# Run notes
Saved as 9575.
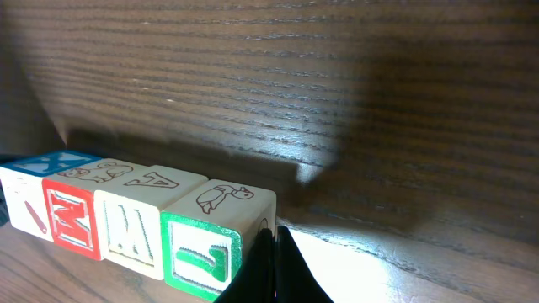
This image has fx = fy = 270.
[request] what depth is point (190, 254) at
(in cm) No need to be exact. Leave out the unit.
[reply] 9
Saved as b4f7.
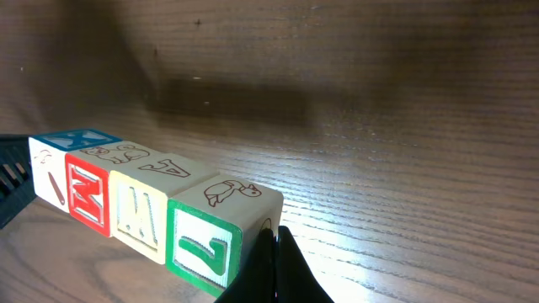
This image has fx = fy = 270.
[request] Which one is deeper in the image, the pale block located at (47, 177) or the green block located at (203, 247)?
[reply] pale block
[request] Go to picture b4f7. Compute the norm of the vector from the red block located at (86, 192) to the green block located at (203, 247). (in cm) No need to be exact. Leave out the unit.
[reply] 6
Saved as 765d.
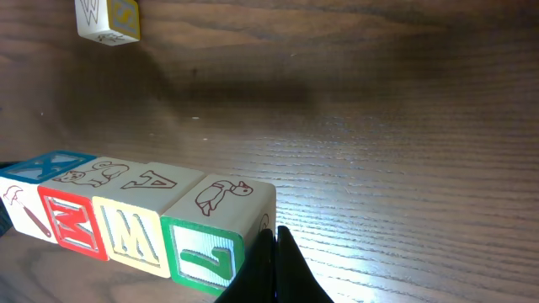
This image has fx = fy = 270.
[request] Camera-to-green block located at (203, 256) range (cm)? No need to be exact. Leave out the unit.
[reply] 9
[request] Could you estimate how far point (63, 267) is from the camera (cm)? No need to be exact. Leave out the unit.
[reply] 27
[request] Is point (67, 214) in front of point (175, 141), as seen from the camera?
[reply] Yes.
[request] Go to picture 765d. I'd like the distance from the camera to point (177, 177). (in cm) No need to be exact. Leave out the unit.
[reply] 11
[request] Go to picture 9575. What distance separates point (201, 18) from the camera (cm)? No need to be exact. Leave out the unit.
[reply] 10
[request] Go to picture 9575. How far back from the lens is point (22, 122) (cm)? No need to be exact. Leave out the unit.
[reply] 15
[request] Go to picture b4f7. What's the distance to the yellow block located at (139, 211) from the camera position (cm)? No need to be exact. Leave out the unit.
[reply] 10
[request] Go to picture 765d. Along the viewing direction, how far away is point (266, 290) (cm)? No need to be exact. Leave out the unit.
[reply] 6
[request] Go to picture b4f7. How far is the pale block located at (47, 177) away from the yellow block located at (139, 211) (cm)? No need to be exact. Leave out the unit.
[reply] 6
